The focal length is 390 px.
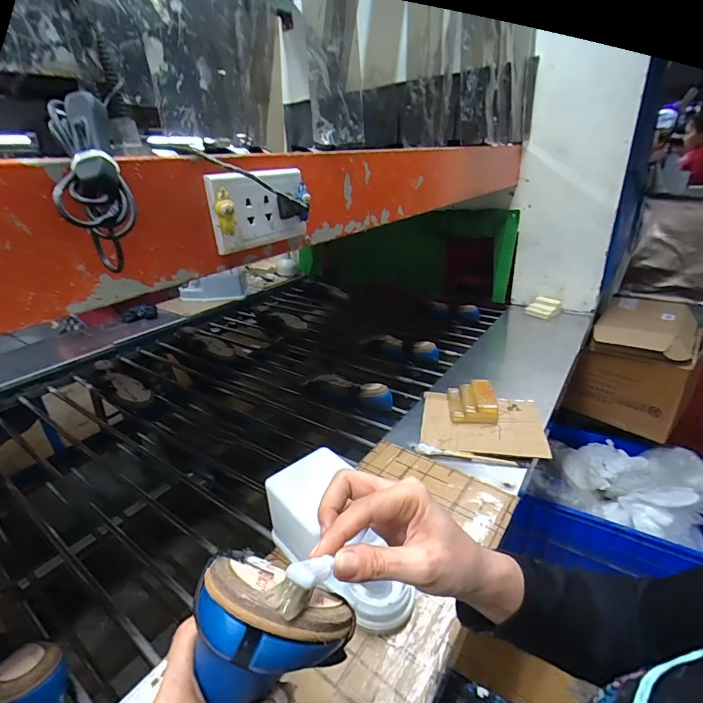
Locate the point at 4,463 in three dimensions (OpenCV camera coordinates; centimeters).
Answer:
(-96.2, 31.1, 108.5)

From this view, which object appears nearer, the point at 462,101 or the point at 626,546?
the point at 462,101

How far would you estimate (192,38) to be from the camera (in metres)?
0.318

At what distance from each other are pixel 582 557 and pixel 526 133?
132.0 centimetres

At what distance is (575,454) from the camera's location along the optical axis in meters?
1.257

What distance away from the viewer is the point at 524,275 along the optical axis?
128.9cm

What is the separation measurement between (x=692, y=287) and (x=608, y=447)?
1240 millimetres

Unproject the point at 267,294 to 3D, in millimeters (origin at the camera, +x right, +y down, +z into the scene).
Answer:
(-359, -244, 1670)

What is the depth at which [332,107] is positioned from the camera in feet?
1.460

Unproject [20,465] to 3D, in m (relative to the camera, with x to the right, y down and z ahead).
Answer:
(-0.936, 0.323, 1.107)

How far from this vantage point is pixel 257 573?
0.203 m

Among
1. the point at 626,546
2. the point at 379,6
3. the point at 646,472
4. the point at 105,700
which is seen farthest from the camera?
the point at 646,472

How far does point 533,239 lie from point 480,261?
28.5 centimetres

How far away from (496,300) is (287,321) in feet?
2.444

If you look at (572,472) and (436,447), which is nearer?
(436,447)

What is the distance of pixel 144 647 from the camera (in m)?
0.457

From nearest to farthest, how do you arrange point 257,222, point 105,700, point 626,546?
point 257,222 → point 105,700 → point 626,546

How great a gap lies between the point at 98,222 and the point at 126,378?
0.861m

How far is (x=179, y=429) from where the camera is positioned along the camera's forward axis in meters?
1.310

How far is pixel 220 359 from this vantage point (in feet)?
3.667

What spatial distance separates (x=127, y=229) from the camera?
0.851 feet

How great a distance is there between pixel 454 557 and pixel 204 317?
1.403 m

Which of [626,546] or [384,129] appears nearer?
[384,129]
